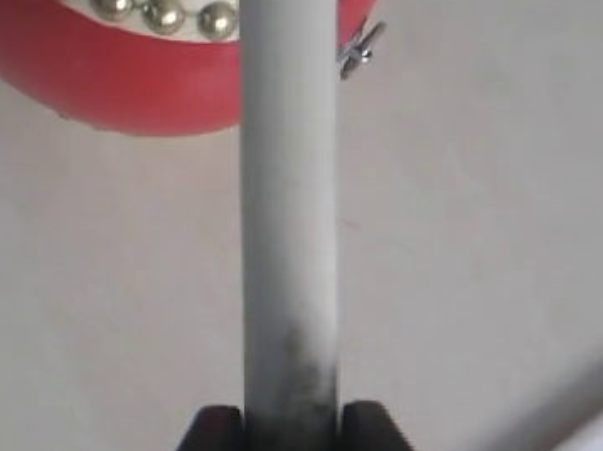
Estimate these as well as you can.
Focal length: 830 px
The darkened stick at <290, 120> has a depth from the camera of 108 millimeters.
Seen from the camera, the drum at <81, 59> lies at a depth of 201 millimeters.
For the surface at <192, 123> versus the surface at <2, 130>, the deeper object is the surface at <2, 130>.
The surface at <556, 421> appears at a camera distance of 313 millimeters.
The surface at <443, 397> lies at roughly 304 millimeters from the camera.
